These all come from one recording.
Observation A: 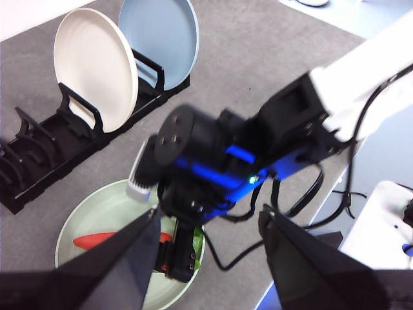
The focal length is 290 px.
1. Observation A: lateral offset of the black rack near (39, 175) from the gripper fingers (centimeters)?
left: 27.7 centimetres
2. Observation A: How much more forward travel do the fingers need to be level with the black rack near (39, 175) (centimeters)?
31.8 centimetres
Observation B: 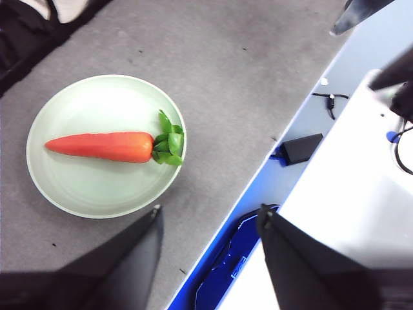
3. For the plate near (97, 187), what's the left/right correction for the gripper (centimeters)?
left: 14.7 centimetres
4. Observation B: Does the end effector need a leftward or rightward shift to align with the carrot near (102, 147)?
left
